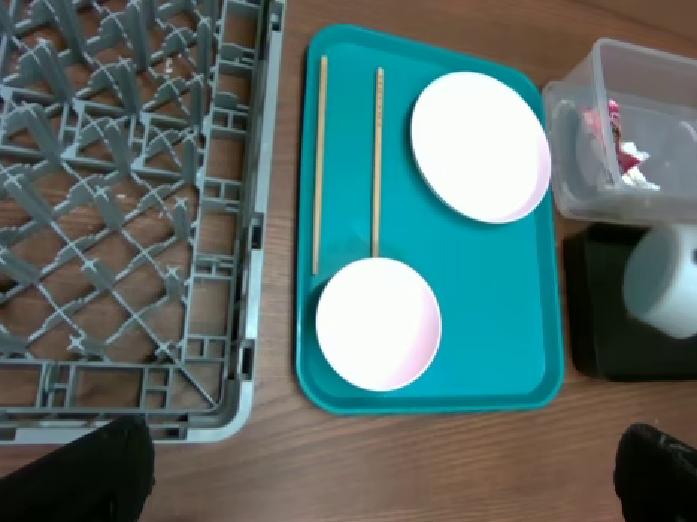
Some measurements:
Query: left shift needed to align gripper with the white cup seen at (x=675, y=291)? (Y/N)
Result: N.
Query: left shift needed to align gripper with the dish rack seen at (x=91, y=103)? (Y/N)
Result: Y.
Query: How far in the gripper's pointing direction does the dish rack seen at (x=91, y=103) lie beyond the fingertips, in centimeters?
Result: 36.3 cm.
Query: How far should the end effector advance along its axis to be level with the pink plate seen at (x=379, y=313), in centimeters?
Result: 32.9 cm.
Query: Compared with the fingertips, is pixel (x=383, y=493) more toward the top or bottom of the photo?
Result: Bottom.
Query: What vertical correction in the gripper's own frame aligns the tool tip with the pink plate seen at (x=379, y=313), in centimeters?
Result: Down: 17.0 cm.
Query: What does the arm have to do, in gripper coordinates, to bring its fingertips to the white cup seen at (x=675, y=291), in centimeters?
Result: Right: 26.4 cm; down: 13.9 cm; forward: 31.7 cm.
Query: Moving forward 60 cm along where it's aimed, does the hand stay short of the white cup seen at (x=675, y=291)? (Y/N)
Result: N.
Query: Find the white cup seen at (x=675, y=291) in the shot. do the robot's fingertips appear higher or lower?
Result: Lower.
